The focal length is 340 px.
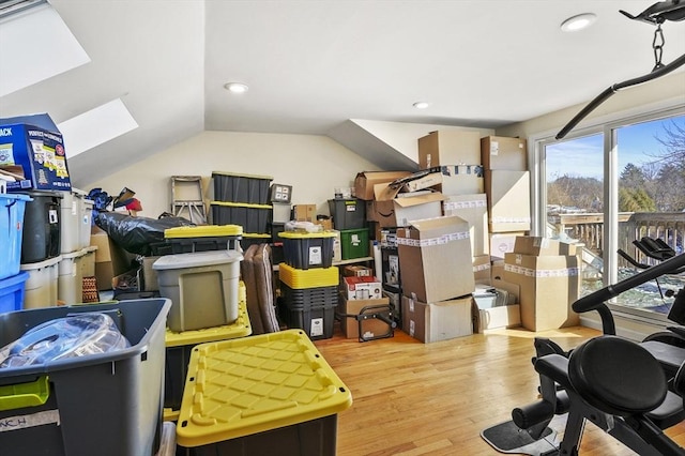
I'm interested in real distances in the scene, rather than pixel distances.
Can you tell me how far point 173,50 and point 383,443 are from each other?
93.4 inches

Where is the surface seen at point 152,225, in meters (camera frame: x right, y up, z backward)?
(-1.21, 0.02, -2.19)

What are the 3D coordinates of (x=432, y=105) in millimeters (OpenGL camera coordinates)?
(872, 1182, -3299)

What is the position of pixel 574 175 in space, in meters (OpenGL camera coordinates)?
(2.49, 0.57, -3.68)

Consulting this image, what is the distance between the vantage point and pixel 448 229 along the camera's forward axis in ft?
10.6

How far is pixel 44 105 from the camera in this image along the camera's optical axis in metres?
1.77

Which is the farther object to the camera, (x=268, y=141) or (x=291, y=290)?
(x=268, y=141)

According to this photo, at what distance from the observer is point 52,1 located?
119 centimetres

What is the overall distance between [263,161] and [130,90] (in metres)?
2.13

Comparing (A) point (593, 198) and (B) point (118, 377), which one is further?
(A) point (593, 198)

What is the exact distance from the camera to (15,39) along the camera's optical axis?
133 centimetres

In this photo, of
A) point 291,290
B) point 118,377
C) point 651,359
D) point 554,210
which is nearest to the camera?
point 118,377

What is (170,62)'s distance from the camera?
198cm

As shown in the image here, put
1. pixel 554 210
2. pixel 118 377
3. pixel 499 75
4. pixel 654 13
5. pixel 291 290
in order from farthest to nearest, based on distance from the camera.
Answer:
pixel 554 210
pixel 291 290
pixel 499 75
pixel 654 13
pixel 118 377

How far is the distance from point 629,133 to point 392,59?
246 cm

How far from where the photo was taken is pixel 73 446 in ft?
1.96

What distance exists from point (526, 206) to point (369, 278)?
210 cm

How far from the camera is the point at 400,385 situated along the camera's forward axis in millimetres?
2354

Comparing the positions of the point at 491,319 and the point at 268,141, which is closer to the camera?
the point at 491,319

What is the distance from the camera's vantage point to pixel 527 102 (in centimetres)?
331

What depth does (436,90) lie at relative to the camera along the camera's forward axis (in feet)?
9.46

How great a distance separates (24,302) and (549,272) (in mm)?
3774

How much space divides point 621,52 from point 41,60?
3.33m
